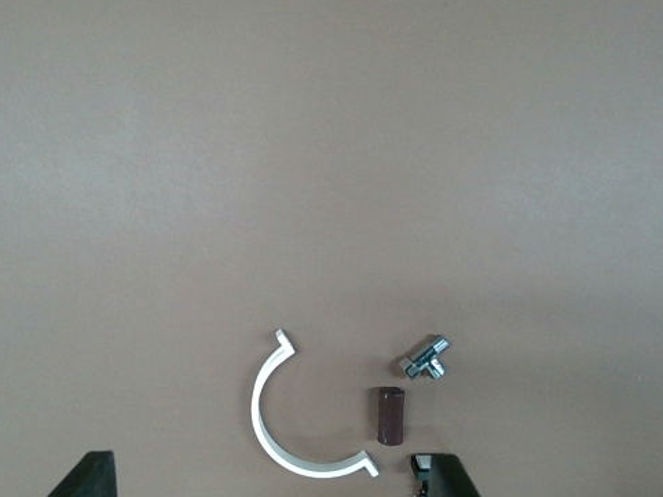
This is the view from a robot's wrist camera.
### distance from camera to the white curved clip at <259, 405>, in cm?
60.0 centimetres

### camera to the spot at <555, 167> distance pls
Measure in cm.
62.1 centimetres

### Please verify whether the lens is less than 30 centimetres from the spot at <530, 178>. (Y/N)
N

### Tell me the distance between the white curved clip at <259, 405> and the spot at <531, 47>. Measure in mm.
504 millimetres

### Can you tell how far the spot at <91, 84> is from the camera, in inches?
22.4 inches

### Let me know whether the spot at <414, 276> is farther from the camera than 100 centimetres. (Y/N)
N

